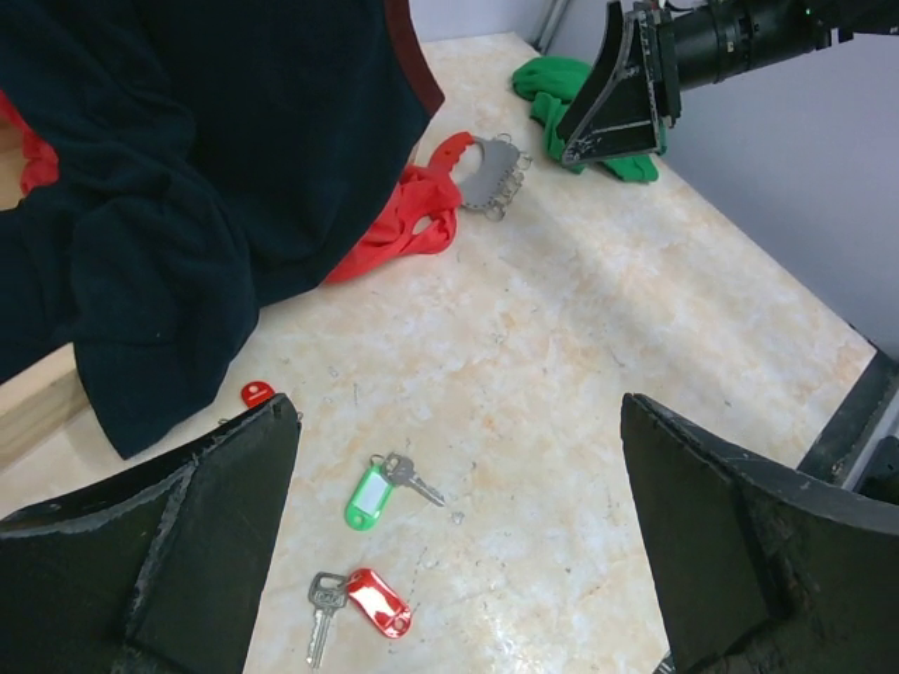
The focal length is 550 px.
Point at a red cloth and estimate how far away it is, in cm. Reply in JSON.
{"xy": [42, 169], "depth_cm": 40.1}
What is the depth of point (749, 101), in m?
0.740
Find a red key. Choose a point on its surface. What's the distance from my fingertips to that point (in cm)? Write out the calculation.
Where the fingertips would meet: pixel (460, 408), depth ≈ 14.9 cm
Red key: pixel (379, 603), depth ≈ 34.3 cm
Ahead = object depth − fingertip depth = 34.3 − 14.9 = 19.4 cm
Right of the fingertips ≈ -4.9 cm
Down from the fingertips ≈ 14.8 cm
Total distance = √(ahead² + right² + down²) = √(19.4² + (-4.9)² + 14.8²) = 24.9 cm
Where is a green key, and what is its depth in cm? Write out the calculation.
Pixel: (372, 492)
Opposite edges: (354, 529), (382, 473)
Size in the image = √((382 − 354)² + (529 − 473)²) = 63 px
True size ≈ 4.2 cm
Depth = focal length × true size ÷ size in the image = 550 × 4.2 ÷ 63 = 36.7 cm
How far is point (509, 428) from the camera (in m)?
0.450
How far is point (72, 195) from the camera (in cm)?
34.1
